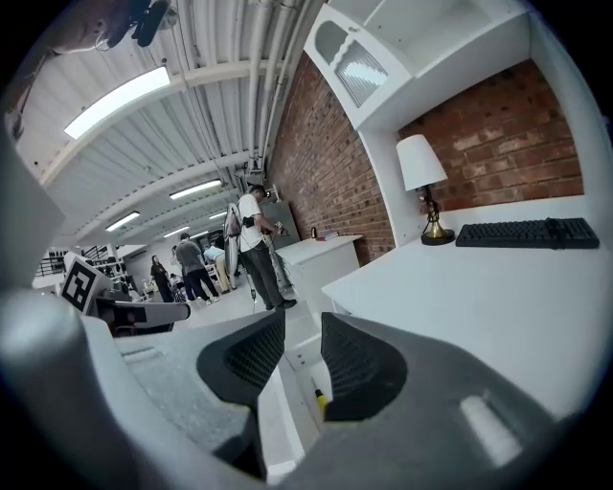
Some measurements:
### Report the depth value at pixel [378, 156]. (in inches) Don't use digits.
nineteen inches

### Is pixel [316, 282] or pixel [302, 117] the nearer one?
pixel [316, 282]

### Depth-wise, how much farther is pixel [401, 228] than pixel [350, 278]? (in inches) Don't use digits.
four inches

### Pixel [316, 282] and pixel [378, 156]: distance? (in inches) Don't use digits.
thirty-four inches

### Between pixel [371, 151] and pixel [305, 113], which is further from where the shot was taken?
pixel [305, 113]

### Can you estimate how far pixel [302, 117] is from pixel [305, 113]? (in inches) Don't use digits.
three inches

